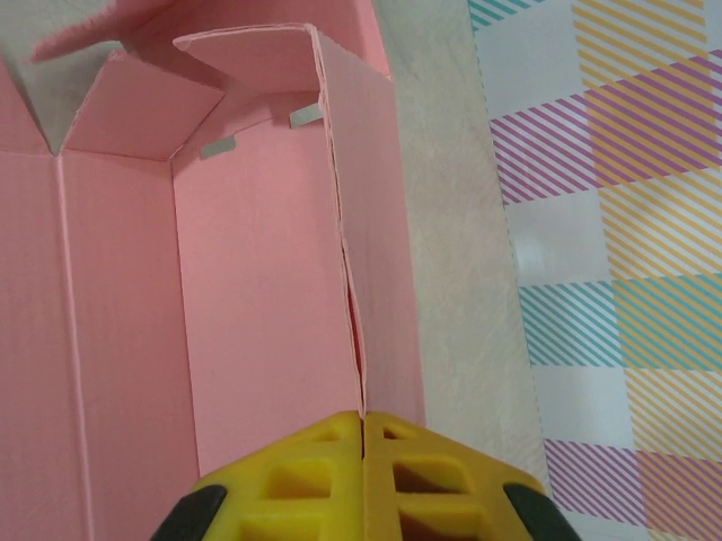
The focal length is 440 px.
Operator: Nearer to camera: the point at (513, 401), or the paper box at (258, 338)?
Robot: The paper box at (258, 338)
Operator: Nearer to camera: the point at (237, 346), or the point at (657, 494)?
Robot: The point at (237, 346)
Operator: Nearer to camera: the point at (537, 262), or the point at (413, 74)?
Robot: The point at (413, 74)
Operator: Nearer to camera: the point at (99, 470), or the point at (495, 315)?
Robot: The point at (99, 470)
